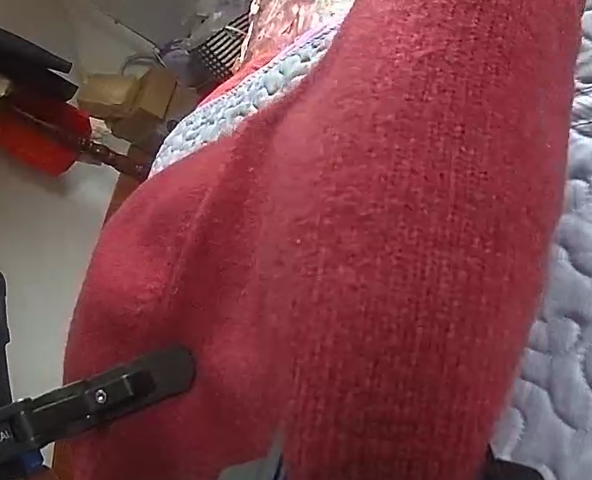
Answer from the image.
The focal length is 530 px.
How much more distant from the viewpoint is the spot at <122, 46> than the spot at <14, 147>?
0.60 m
